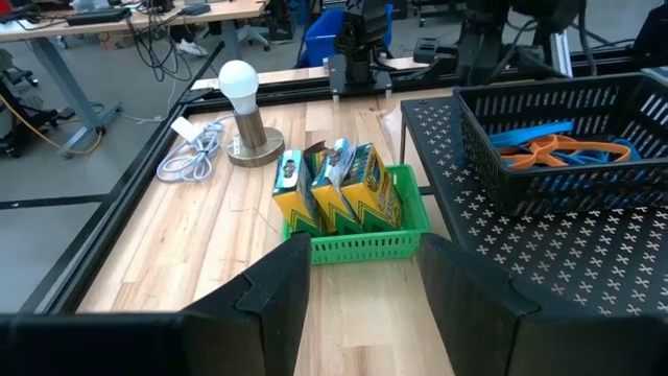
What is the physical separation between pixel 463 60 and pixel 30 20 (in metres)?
2.43

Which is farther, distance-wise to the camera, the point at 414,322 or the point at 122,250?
the point at 122,250

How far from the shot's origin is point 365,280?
36.8cm

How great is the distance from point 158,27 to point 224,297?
2003mm

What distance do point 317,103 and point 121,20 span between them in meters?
1.62

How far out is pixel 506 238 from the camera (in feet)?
0.74

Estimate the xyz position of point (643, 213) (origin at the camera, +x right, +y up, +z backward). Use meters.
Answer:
(0.212, -0.015, -0.231)

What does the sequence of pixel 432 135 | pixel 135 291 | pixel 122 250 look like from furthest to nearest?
1. pixel 122 250
2. pixel 135 291
3. pixel 432 135

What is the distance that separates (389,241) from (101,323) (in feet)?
1.10

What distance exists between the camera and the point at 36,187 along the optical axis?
202.5 centimetres

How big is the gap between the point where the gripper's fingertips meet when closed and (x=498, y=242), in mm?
152

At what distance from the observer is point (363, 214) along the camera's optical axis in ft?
1.19

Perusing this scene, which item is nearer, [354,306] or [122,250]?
[354,306]

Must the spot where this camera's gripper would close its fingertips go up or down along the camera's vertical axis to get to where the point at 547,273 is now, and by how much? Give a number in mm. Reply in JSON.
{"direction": "down", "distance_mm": 31}

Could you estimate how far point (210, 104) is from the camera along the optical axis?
0.70m

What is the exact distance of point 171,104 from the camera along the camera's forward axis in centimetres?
266.8

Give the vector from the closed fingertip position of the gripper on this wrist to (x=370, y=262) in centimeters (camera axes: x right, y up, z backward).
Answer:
(2.8, -6.2, -27.5)

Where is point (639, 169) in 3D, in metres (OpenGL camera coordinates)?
(0.187, 0.013, -0.206)

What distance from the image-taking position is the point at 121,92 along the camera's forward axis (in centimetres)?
299.0

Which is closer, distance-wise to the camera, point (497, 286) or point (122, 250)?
point (497, 286)

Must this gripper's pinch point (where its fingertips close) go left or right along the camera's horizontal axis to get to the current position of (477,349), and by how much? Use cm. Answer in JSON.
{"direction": "right", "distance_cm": 2.0}

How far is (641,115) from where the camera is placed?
27.2cm

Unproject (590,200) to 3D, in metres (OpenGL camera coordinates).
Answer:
(0.171, -0.006, -0.225)

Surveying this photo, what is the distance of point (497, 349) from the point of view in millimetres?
65

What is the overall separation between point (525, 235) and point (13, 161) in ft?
10.17

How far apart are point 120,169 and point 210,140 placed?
1.87 m

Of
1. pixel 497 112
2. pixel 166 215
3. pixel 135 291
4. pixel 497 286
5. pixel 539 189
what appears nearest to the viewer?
pixel 497 286
